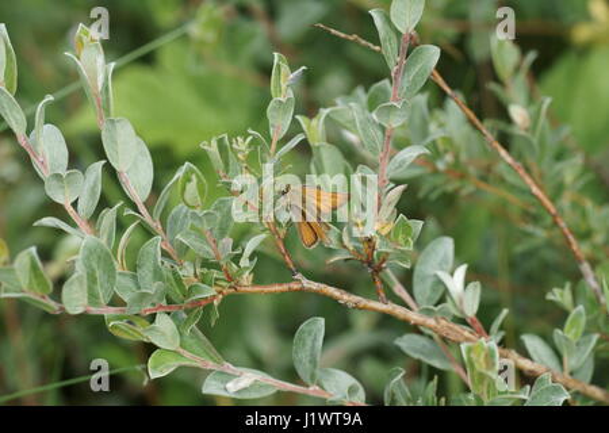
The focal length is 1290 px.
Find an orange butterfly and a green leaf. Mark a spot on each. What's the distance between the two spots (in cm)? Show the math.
Orange butterfly: pixel (313, 211), depth ≈ 33.2 cm
Green leaf: pixel (238, 384), depth ≈ 33.5 cm
Offset in the image plane ≈ 4.9 cm
Depth offset = 33.5 − 33.2 = 0.3 cm
Distance = √(offset in the image plane² + depth offset²) = √(4.9² + 0.3²) = 4.9 cm
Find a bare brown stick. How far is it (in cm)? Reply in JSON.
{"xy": [519, 172], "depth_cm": 38.5}
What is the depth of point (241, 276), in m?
0.34
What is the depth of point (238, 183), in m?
0.33
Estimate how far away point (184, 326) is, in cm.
33.4
